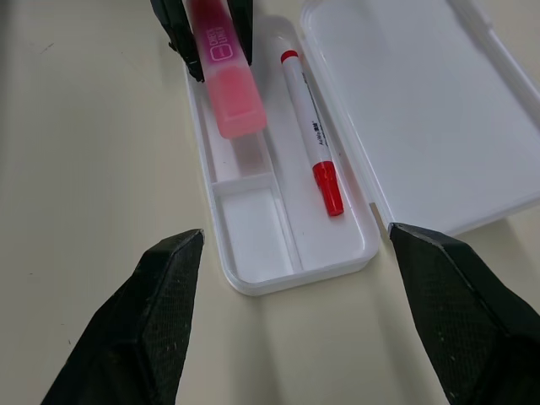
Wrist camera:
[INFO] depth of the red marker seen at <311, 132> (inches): 8.2
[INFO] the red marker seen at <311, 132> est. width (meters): 0.013
